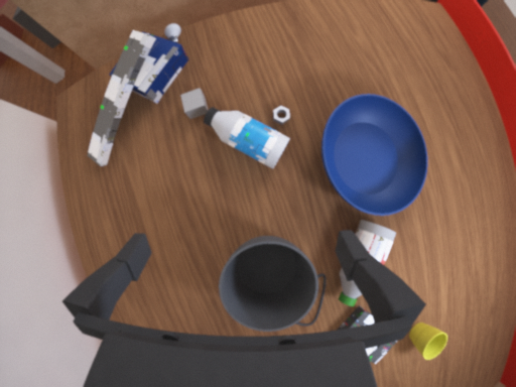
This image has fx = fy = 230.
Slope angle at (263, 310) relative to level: 85°
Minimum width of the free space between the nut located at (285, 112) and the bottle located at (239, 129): 2.4 centimetres
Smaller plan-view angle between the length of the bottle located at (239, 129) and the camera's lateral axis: 30°
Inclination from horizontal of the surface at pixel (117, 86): 19°
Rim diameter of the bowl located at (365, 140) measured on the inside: 18.6 centimetres
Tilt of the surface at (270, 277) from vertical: 90°
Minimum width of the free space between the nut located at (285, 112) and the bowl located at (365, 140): 6.2 centimetres
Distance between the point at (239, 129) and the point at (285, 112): 9.5 centimetres
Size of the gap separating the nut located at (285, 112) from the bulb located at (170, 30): 23.9 centimetres
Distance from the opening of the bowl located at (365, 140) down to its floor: 5.0 centimetres
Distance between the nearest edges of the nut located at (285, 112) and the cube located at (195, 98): 11.0 centimetres
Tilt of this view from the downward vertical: 2°
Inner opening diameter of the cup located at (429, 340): 6.0 centimetres
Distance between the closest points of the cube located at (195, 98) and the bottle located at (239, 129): 1.3 centimetres
